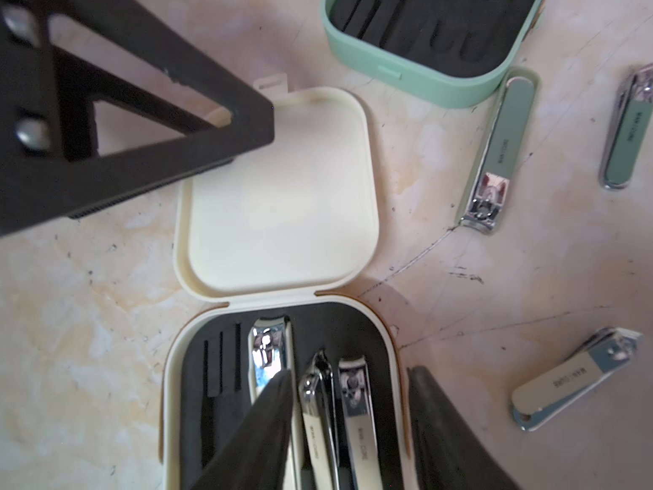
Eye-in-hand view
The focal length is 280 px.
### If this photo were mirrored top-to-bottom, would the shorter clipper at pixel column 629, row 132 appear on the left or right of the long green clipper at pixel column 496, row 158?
right

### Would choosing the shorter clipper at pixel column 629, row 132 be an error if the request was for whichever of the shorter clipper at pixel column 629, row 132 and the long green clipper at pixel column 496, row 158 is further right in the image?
no

